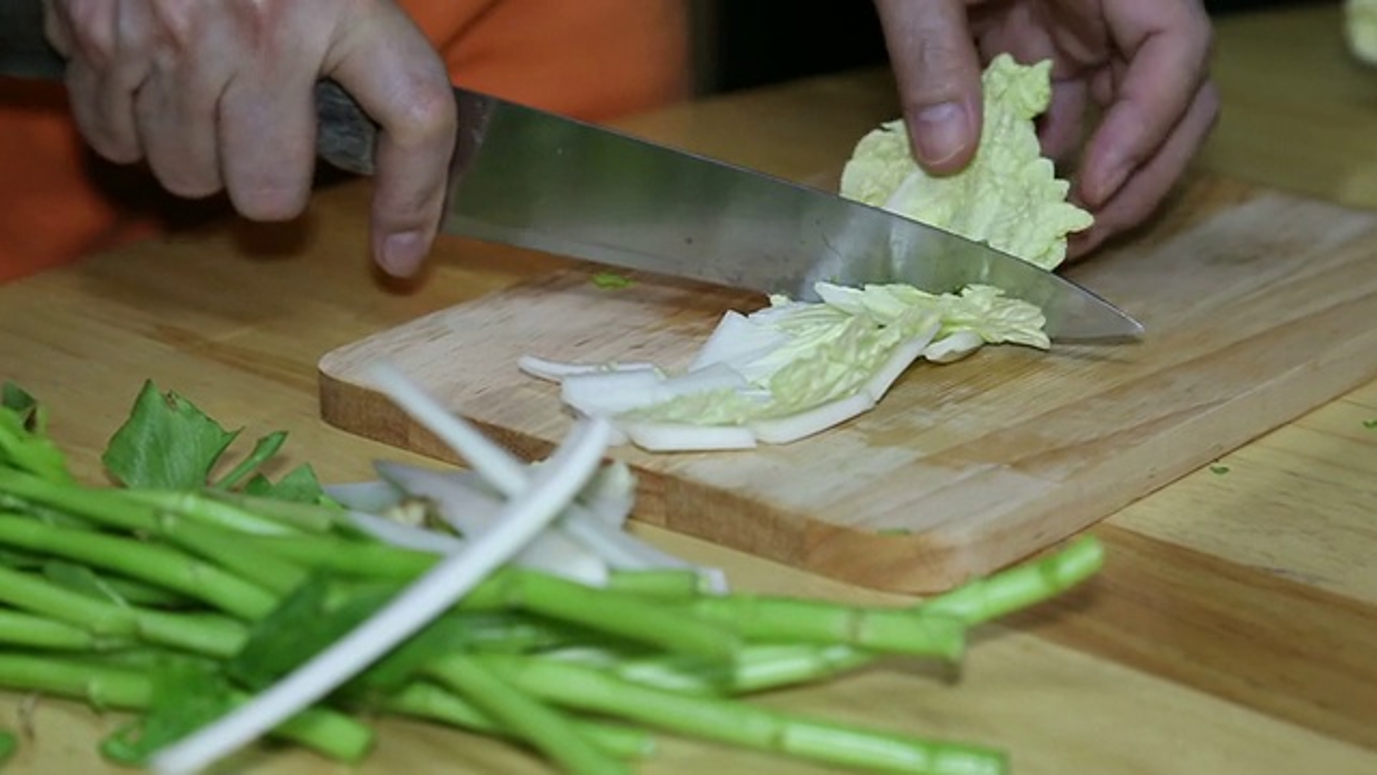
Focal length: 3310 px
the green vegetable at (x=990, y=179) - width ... 0.063 metres
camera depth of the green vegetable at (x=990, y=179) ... 0.928 metres
